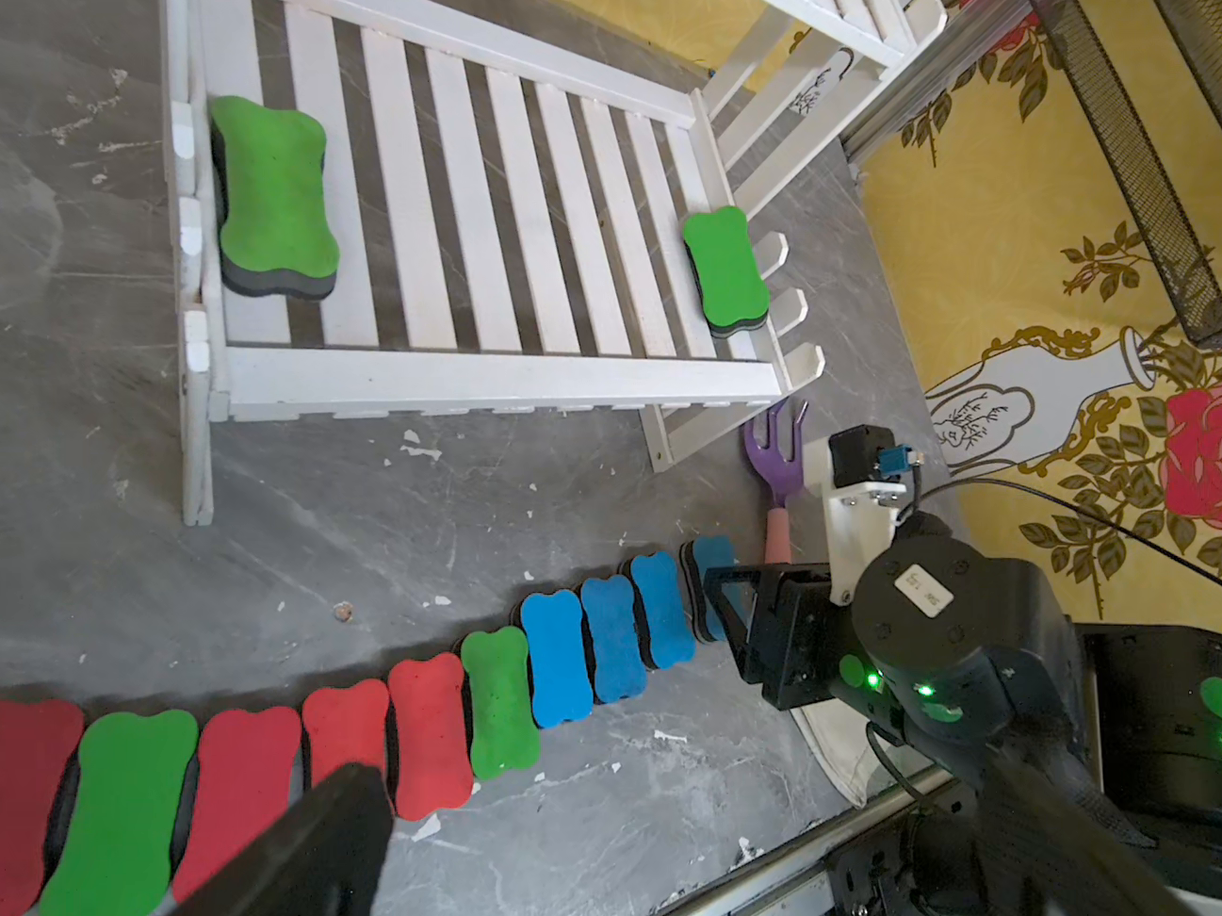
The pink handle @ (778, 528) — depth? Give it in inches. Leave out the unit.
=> 20.7
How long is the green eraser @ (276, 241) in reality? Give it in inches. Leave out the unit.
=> 2.8
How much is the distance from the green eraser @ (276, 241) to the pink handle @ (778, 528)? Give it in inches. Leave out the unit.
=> 15.8
